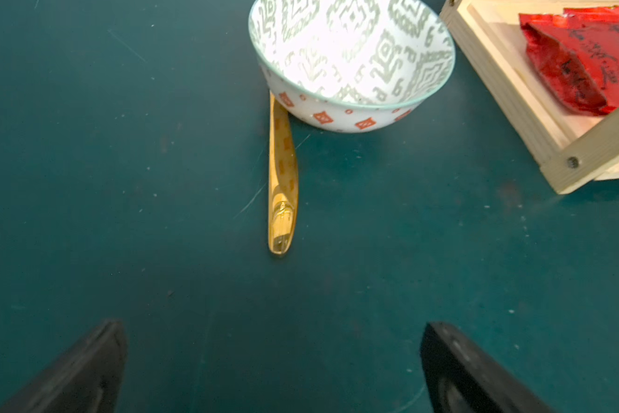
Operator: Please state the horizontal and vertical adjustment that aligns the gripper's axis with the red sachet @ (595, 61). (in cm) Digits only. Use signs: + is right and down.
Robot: 22.5, -4.8
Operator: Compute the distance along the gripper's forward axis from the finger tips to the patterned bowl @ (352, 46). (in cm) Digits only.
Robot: 18.2
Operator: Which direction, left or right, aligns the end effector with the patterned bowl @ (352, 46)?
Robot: right
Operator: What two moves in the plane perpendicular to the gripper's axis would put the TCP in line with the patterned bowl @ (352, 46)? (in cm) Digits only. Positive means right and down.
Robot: 5.8, -5.5
